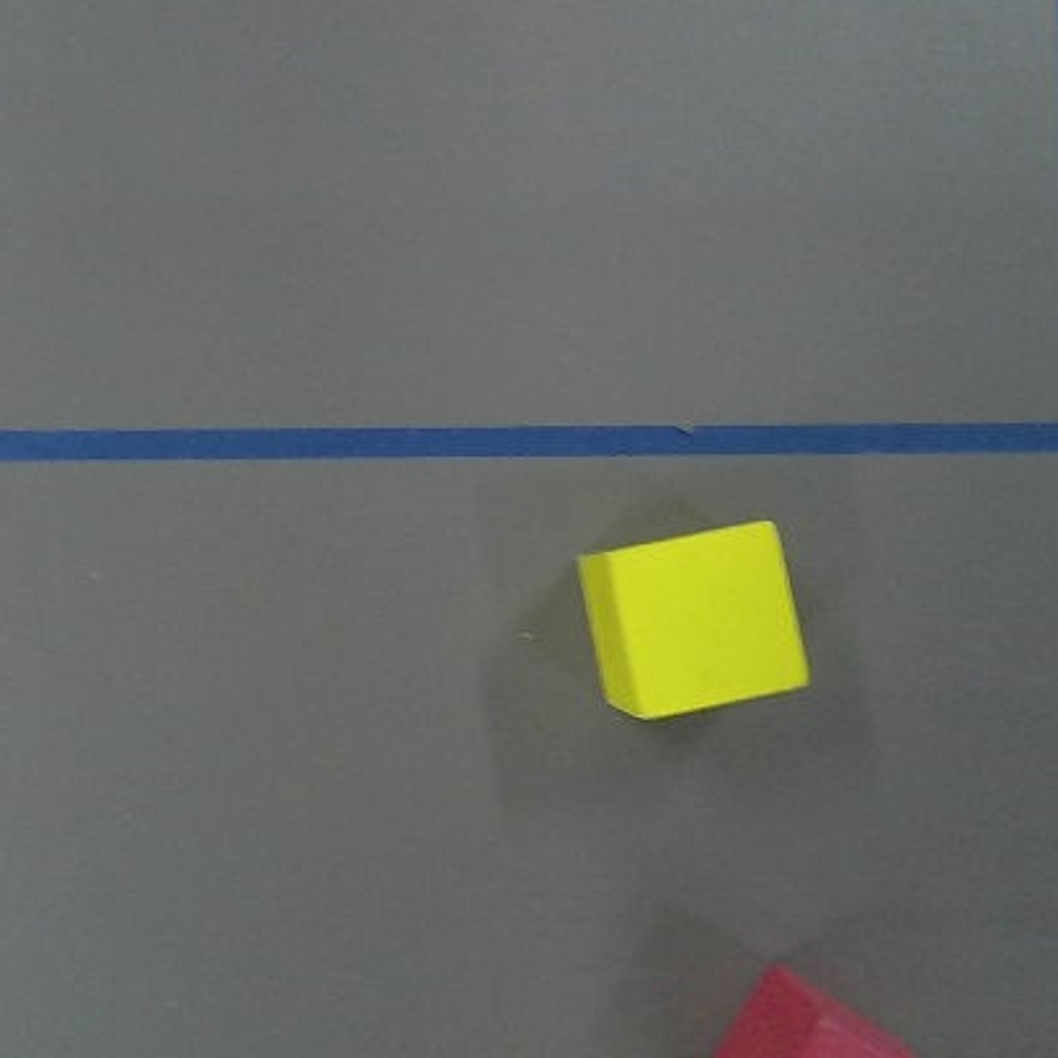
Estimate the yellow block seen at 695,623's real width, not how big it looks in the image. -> Approx. 6.2 cm
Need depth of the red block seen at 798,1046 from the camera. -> Approx. 34.2 cm
